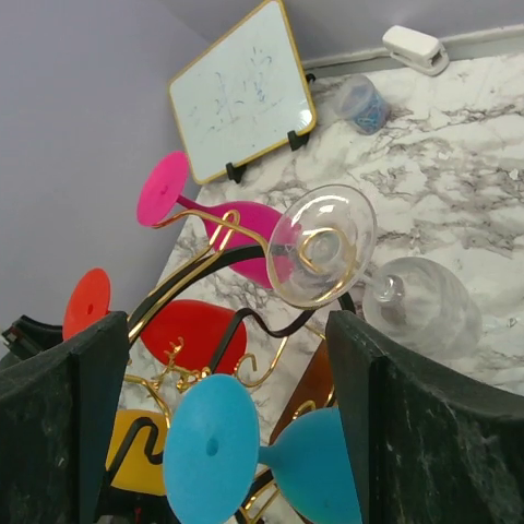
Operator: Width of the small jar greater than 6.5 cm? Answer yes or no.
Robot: no
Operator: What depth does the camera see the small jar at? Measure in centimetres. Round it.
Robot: 55 cm
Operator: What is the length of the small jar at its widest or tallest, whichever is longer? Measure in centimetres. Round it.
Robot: 8 cm
